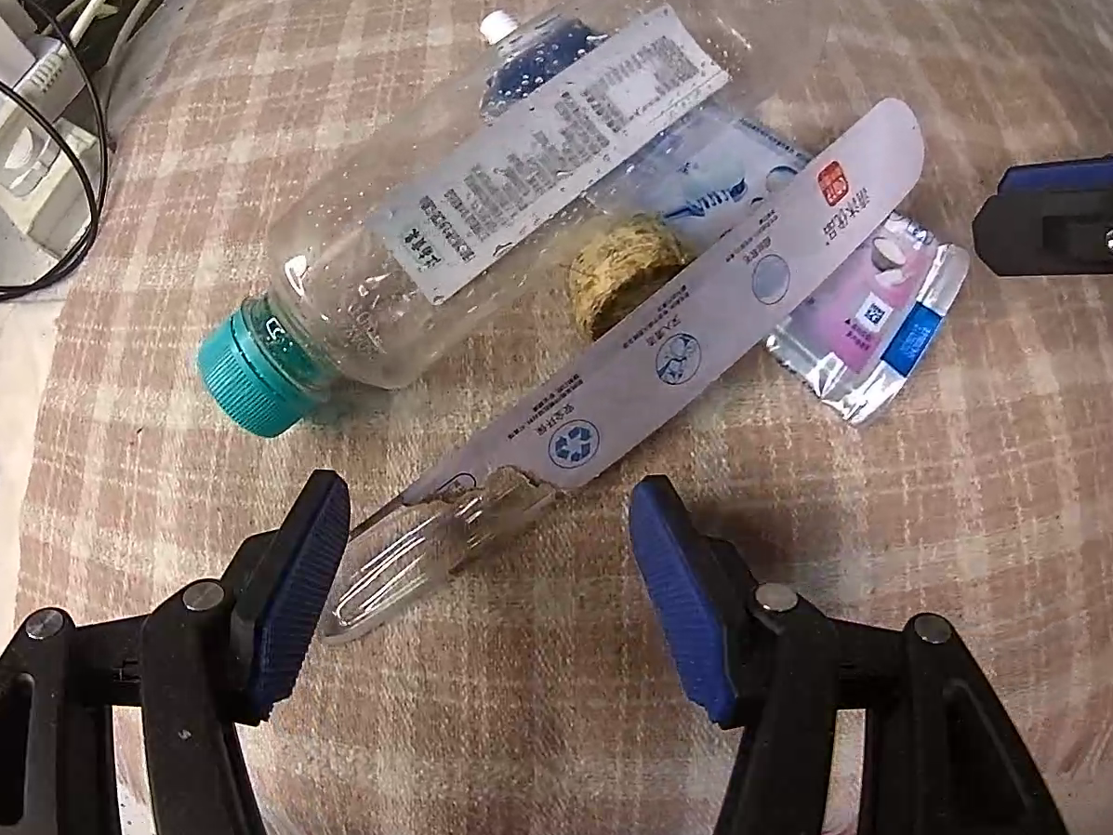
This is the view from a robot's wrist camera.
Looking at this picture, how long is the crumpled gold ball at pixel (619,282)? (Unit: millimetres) That's around 28mm.
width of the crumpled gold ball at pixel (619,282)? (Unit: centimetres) roughly 1.8cm
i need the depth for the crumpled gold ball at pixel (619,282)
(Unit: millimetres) It's roughly 121mm from the lens.
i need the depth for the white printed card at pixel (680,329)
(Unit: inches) Approximately 4.8in.
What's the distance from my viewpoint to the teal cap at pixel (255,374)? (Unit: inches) The depth is 4.9in.
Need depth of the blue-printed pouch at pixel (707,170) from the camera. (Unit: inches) I'd estimate 6.1in.
